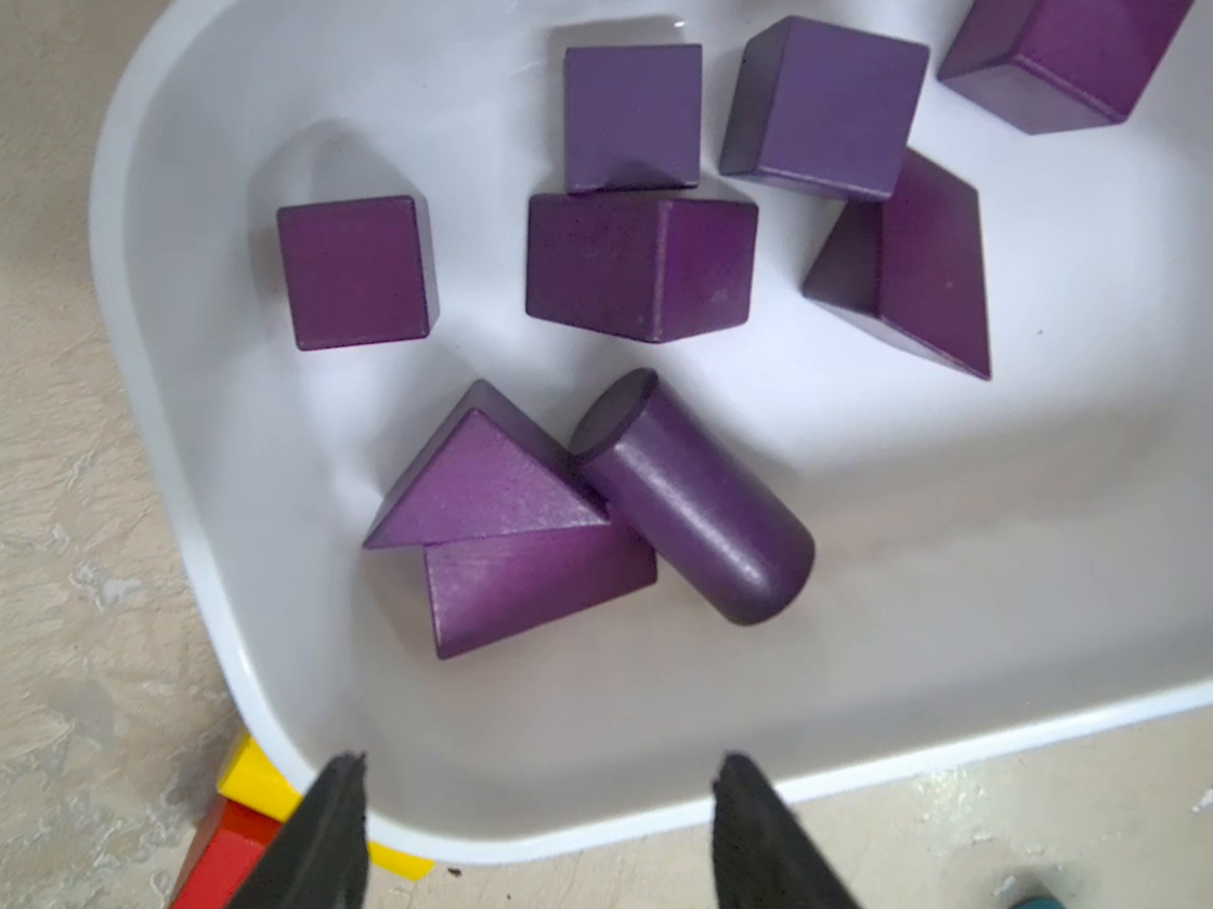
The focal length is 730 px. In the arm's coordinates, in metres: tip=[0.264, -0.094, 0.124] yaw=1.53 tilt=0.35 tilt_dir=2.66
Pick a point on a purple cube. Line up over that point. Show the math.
Purple cube: at (1080, 9)
Spot straight below the gripper: (493, 551)
Gap right in the image ≈ 0.119 m
Gap up in the image ≈ 0.111 m
Image right, in the arm's axes = (cos(yaw), sin(yaw)) = (cos(1.53), sin(1.53)) = (0.041, 0.999)
Image up, in the arm's axes = (-sin(yaw), cos(yaw)) = (-0.999, 0.041)
Move = gap right × image right + gap up × image up = 0.119 × (0.041, 0.999) + 0.111 × (-0.999, 0.041) = (-0.106, 0.123) m
Goal = tip + move = (0.264, -0.094) + (-0.106, 0.123) = (0.158, 0.029) m
Length of the move = √((-0.106)² + 0.123²) = 0.162 m
Lined up before the move (within 0.02 m)? 0.162 ≥ 0.02, so no
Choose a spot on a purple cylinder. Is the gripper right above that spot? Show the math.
Purple cylinder: at (682, 491)
Spot straight below the gripper: (493, 551)
Gap right in the image ≈ 0.041 m
Gap up in the image ≈ 0.016 m
Image right, in the arm's axes = (cos(yaw), sin(yaw)) = (cos(1.53), sin(1.53)) = (0.041, 0.999)
Image up, in the arm's axes = (-sin(yaw), cos(yaw)) = (-0.999, 0.041)
Move = gap right × image right + gap up × image up = 0.041 × (0.041, 0.999) + 0.016 × (-0.999, 0.041) = (-0.014, 0.042) m
Goal = tip + move = (0.264, -0.094) + (-0.014, 0.042) = (0.250, -0.052) m
Length of the move = √((-0.014)² + 0.042²) = 0.044 m
Lined up (within 0.02 m)? 0.044 ≥ 0.02, so no
